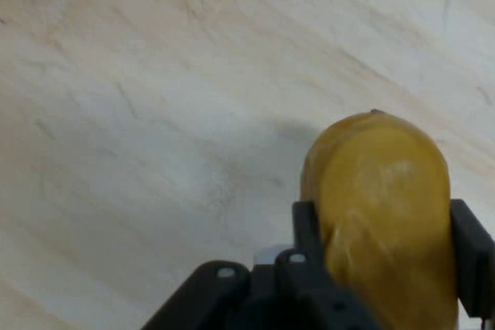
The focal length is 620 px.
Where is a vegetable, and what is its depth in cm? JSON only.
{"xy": [381, 216], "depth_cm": 17.1}
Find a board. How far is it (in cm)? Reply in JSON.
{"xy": [154, 123], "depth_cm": 28.1}
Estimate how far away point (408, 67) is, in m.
0.288
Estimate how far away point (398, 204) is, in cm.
17.3
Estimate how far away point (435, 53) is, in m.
0.290
